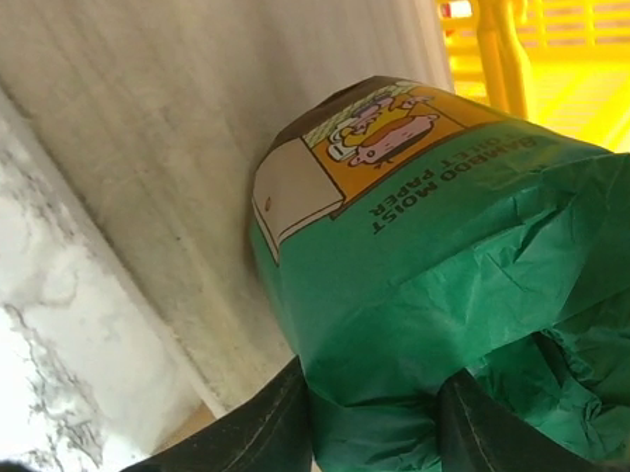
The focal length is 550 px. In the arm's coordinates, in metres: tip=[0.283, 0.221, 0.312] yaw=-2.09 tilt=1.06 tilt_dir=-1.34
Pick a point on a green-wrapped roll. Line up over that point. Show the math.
Green-wrapped roll: at (478, 246)
Where the gripper would land: (199, 312)
Error right in the picture ≈ -0.009 m (as if seen from straight overhead; perspective puts the point's pixel right of the landing spot)
Error up in the picture ≈ 0.035 m
Picture right, in the arm's axes = (cos(yaw), sin(yaw)) = (cos(-2.09), sin(-2.09)) = (-0.496, -0.868)
Picture up, in the arm's axes = (-sin(yaw), cos(yaw)) = (0.868, -0.496)
Move = error right × picture right + error up × picture up = -0.009 × (-0.496, -0.868) + 0.035 × (0.868, -0.496) = (0.035, -0.010) m
Goal = tip + move = (0.283, 0.221) + (0.035, -0.010) = (0.318, 0.211) m
Distance to move = √(0.035² + (-0.010)²) = 0.036 m
Lined up before moving (within 0.02 m)? 0.036 ≥ 0.02, so no
